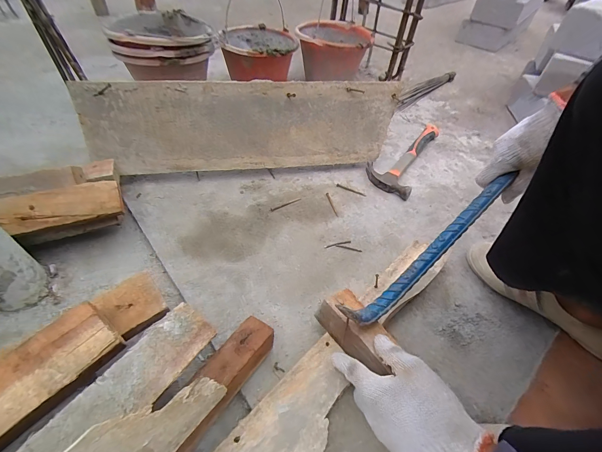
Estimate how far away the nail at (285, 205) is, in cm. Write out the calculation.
Endpoints: (269, 211), (301, 199)
True span ≈ 7.2 cm
Apparent span = √((301 − 269)² + (211 − 199)²) = 34 px
Focal length ≈ 300 px
Depth = focal length × true span ÷ apparent span = 300 × 7.2 ÷ 34 = 63.5 cm
